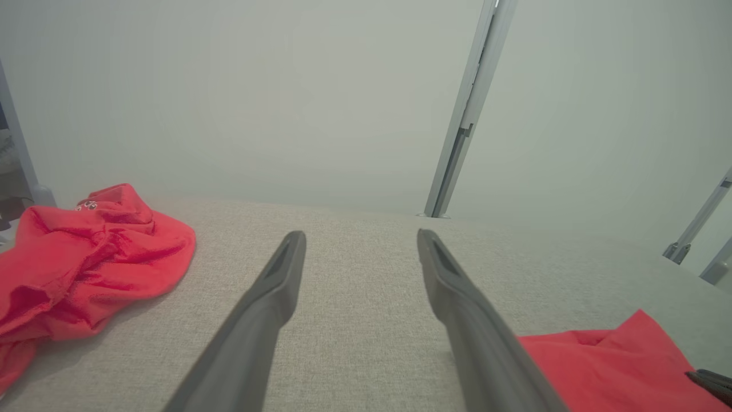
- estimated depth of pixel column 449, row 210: 82 cm
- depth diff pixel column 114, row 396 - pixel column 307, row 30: -39 cm
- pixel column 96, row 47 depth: 52 cm
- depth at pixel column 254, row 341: 7 cm
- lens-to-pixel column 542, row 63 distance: 65 cm
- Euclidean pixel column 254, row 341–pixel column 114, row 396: 18 cm
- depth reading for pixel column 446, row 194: 79 cm
